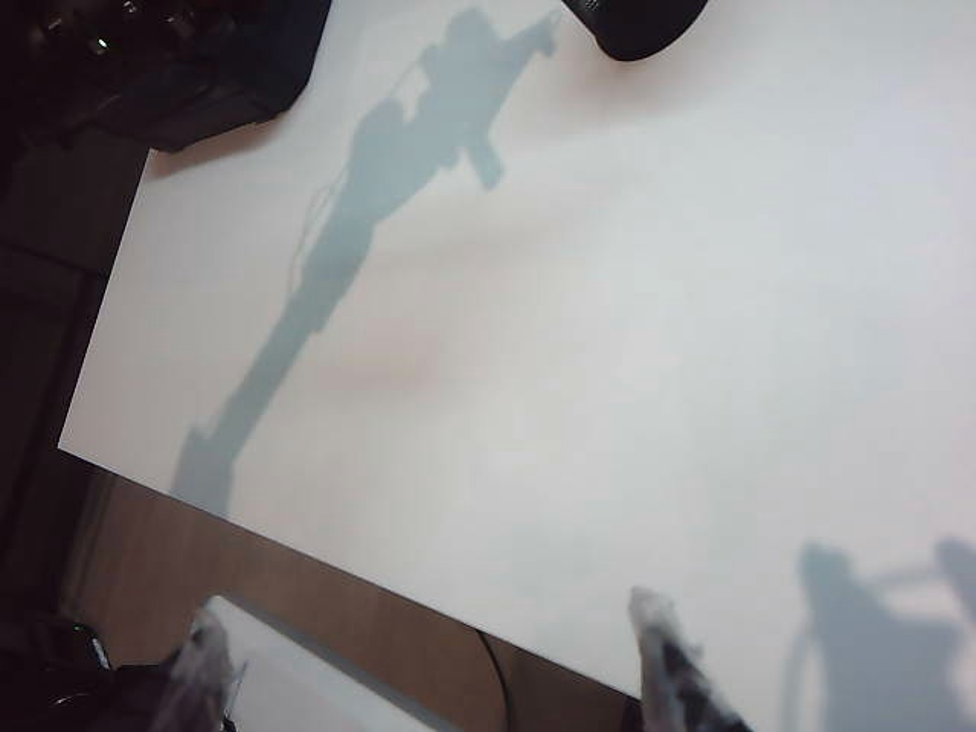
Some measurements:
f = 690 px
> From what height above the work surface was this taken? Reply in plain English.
It's 32 cm up.
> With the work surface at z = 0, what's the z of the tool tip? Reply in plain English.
I'd estimate 25 cm.
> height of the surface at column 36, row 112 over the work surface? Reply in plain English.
It's 25 cm up.
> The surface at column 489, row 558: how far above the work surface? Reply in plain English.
Its height is 0 cm.
